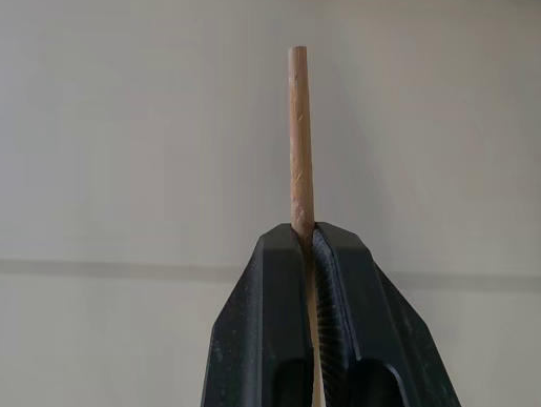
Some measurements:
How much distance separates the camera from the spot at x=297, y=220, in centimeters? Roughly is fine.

10

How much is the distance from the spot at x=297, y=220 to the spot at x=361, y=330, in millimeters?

37

